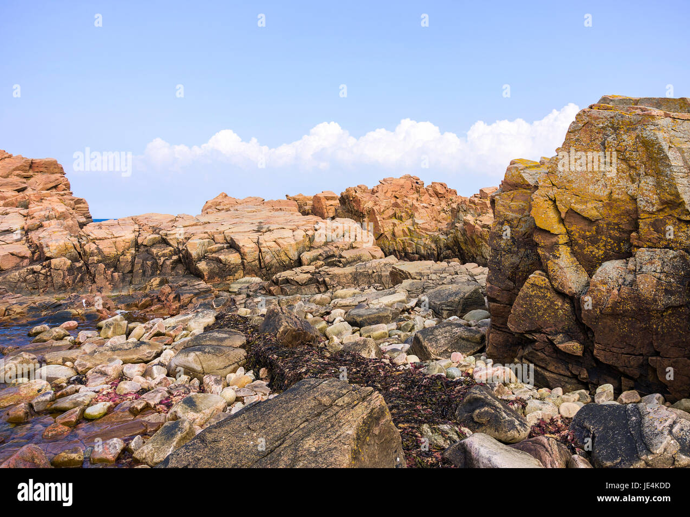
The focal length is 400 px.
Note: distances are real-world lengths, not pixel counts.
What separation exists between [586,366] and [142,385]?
1157 cm

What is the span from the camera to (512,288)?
1094 cm

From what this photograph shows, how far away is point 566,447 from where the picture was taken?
22.7 ft

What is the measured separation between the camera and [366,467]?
5.32 metres

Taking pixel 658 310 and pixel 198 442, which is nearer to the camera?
pixel 198 442

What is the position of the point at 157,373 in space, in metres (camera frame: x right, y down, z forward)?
(-5.57, 3.43, 11.96)

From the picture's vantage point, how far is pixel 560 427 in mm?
7883

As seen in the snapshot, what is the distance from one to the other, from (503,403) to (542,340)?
2.62 m

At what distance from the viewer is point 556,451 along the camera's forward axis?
251 inches

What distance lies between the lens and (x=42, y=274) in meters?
27.0

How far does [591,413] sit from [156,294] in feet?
77.9

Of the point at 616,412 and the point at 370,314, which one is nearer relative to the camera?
the point at 616,412

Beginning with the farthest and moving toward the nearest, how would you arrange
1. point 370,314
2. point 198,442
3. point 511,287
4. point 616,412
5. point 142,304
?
point 142,304, point 370,314, point 511,287, point 616,412, point 198,442

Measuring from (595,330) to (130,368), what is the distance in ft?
41.5

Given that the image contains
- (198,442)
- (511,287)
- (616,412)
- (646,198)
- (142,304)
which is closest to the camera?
(198,442)

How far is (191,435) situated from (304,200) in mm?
41836

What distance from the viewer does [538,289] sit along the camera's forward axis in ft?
32.3

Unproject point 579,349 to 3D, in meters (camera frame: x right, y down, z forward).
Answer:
(5.39, 2.10, 9.29)

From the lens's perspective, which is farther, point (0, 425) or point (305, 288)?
point (305, 288)

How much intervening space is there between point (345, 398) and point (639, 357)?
6773 mm

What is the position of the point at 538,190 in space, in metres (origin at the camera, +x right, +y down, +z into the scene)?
(4.78, -1.68, 9.98)

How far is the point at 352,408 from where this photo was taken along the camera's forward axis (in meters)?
5.89

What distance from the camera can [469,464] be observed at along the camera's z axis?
6.13 m
